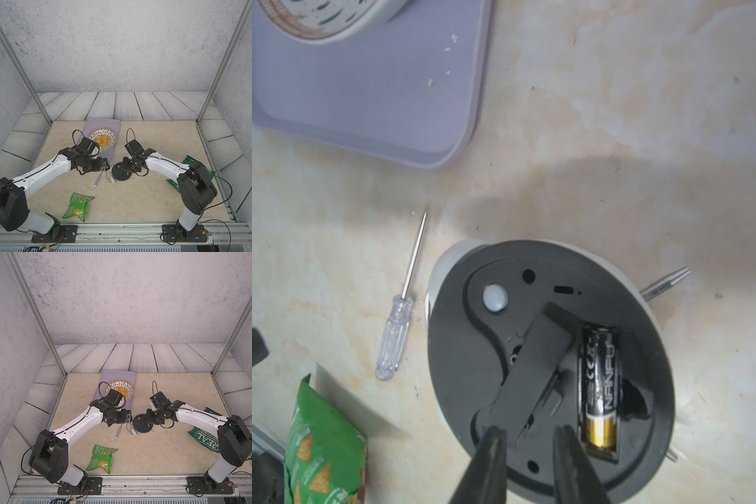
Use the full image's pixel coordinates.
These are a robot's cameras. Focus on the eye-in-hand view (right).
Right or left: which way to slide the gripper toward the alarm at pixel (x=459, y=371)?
Left.
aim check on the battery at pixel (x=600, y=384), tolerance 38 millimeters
Yes.
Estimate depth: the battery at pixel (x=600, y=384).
113 millimeters.
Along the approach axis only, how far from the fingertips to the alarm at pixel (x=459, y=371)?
41 millimeters.
